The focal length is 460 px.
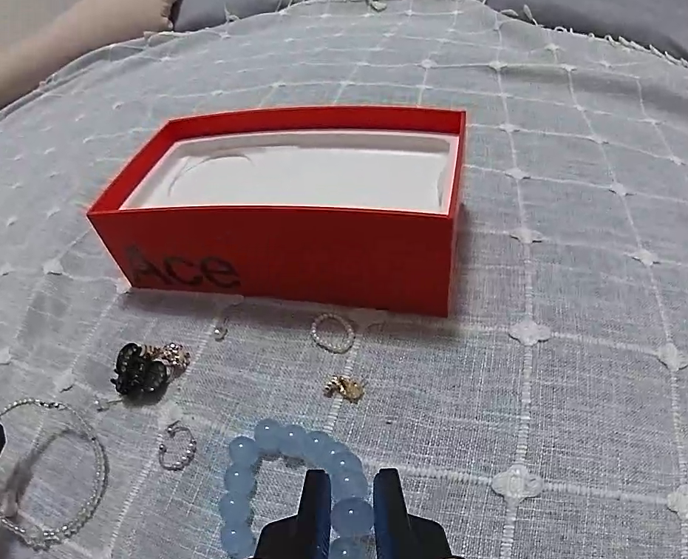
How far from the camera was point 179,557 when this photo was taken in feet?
0.437

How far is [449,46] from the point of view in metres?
0.503

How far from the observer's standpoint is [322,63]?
479mm

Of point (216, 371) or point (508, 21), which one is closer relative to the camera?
point (216, 371)

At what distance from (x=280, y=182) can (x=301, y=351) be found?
0.089m

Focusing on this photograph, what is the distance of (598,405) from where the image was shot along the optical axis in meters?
0.157

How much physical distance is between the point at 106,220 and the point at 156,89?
0.401 m

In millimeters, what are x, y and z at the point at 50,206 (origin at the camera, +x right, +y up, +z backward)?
(-256, 76, -340)

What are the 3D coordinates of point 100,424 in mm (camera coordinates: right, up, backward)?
(-112, -61, -179)

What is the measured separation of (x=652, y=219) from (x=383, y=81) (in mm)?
275

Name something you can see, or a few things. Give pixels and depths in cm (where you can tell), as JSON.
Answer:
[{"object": "blue bracelet", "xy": [249, 475]}, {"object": "little pearl ring", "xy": [332, 333]}, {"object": "tiny gold charm", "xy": [345, 388], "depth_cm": 17.7}, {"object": "grey fringed blanket", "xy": [611, 6]}]

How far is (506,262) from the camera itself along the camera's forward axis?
0.220m

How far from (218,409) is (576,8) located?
767 mm

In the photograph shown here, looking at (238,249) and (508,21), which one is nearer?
(238,249)

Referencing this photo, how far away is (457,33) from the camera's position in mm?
558

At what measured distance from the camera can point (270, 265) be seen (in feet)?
0.667

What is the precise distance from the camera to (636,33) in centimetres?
54.7

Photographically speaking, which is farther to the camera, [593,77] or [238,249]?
[593,77]
